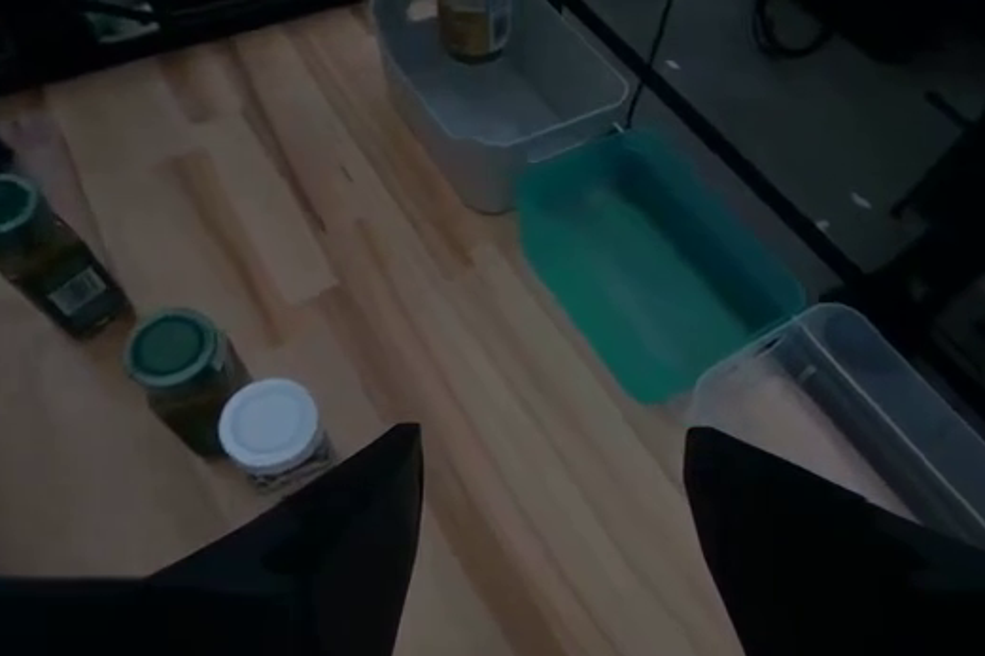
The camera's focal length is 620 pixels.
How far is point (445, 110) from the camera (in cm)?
55.3
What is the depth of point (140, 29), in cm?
54.4
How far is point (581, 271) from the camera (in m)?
0.479
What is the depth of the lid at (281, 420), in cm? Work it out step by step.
Physical size ~ 4.4 cm
Opposite edges: (225, 449), (314, 404)
Size in pixels = sqrt((314 - 225)**2 + (449 - 404)**2) = 100 px
Distance from the camera = focal length * physical size / size in pixels = 620 * 4.4 / 100 = 27.3 cm
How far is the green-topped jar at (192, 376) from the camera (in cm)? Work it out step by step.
Physical size ~ 5.1 cm
Opposite edges: (156, 413), (228, 341)
Size in pixels = sqrt((228 - 156)**2 + (413 - 341)**2) = 102 px
Distance from the camera = focal length * physical size / size in pixels = 620 * 5.1 / 102 = 31.0 cm
